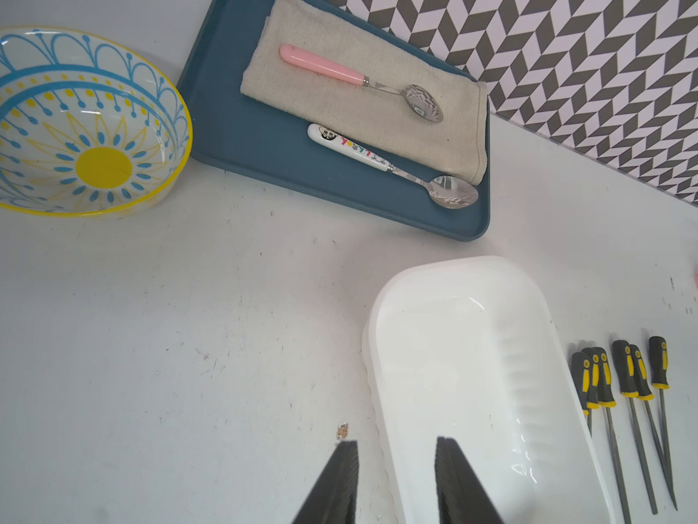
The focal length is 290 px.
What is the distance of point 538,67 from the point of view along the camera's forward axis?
1.199ft

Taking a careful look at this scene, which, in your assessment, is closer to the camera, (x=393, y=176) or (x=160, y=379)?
(x=160, y=379)

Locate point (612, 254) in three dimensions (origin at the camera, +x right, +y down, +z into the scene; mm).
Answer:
(394, -11, 402)

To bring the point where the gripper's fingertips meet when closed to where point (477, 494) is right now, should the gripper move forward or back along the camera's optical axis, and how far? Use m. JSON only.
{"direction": "back", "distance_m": 0.031}

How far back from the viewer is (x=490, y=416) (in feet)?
0.878

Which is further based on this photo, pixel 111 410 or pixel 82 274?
pixel 82 274

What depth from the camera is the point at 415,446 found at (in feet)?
0.794

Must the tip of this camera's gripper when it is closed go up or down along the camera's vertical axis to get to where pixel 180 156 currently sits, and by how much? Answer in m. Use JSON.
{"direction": "up", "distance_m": 0.128}

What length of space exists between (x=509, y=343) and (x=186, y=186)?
0.338 m

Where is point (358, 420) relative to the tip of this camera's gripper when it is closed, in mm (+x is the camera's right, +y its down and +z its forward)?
(0, 71, 150)

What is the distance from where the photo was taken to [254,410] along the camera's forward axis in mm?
230

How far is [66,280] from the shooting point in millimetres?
230

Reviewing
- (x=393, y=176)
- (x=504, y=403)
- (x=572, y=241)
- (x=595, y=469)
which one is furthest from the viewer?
(x=572, y=241)

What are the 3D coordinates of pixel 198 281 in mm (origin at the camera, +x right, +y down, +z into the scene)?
(-121, 16, 250)

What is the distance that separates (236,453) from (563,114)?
55.4 centimetres

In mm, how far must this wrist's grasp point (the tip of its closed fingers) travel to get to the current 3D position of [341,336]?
170

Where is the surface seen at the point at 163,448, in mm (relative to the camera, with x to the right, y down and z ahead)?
(-128, 123, 211)

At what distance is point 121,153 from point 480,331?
0.361 m

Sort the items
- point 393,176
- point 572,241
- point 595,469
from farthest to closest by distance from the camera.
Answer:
point 572,241, point 393,176, point 595,469

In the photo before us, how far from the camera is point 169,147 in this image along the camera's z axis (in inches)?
10.41

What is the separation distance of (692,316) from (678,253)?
0.350ft

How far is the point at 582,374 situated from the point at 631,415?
0.108 metres

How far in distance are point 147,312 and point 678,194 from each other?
0.824 m

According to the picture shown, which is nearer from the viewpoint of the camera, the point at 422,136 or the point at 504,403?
the point at 504,403

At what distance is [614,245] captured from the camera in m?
0.409

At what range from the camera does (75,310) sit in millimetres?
226

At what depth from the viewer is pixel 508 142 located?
419 millimetres
